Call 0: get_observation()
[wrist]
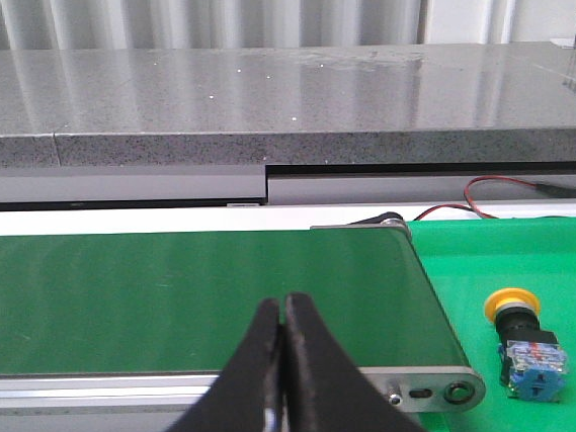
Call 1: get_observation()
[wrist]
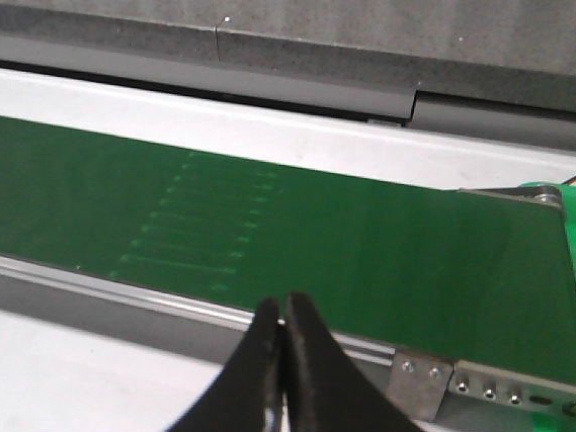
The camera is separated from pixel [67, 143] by 0.439m.
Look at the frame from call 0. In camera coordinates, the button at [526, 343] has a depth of 0.333m.
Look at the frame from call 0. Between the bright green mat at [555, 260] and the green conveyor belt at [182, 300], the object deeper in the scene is the bright green mat.
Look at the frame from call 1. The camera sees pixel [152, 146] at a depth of 0.436m.
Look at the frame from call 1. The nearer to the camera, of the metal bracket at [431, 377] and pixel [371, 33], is the metal bracket at [431, 377].
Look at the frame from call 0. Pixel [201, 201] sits 0.598m from the camera.
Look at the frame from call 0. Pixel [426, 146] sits 0.549m from the camera.
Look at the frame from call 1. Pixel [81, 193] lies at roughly 0.393m from the camera.
